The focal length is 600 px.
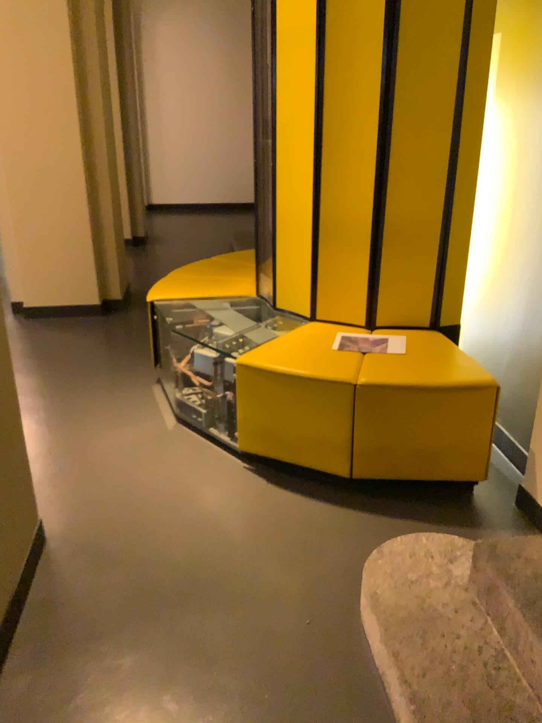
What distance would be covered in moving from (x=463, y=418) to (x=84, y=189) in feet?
10.4

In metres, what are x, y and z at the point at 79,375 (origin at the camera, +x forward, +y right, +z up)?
(3.49, -1.10, -0.13)

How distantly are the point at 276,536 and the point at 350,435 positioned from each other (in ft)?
1.54

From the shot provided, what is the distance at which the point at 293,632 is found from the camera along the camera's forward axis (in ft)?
5.74

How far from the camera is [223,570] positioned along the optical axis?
1.99 m

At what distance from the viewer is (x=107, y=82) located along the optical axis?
13.8 ft

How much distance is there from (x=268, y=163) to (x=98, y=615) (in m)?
2.02

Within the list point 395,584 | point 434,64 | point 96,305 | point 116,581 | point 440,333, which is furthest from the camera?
point 96,305

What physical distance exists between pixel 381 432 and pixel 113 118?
3.24m

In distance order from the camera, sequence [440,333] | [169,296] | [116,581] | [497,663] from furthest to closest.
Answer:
[169,296]
[440,333]
[116,581]
[497,663]

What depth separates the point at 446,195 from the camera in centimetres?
255

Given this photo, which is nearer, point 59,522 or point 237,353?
point 59,522

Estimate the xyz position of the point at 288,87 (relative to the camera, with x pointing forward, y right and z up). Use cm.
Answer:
(264, 8, 116)

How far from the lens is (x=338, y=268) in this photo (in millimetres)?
2734

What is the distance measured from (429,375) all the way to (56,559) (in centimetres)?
146

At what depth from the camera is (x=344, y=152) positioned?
8.36 ft

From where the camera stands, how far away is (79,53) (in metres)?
3.99

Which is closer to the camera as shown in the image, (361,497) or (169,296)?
(361,497)

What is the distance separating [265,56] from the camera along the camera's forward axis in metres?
2.70

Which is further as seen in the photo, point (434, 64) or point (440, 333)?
point (440, 333)

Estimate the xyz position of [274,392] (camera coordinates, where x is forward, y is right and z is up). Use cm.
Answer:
(241, 2, -16)

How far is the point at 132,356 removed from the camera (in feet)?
12.5

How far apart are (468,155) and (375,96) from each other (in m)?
0.45
